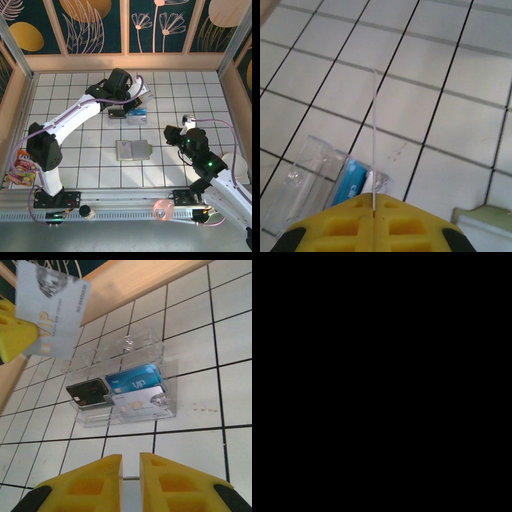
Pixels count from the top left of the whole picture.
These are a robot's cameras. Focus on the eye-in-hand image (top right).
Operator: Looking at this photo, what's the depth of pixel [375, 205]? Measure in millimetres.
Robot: Pixel [375, 205] sits about 78 mm away.
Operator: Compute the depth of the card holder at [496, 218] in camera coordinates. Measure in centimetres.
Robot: Approximately 28.8 cm.
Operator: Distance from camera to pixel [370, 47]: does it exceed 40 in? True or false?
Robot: false
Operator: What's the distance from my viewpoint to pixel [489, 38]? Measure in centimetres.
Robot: Approximately 40.0 cm.
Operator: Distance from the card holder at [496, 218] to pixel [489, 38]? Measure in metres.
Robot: Somewhere around 0.300 m.
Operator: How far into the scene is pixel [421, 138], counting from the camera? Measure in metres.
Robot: Depth: 0.336 m.
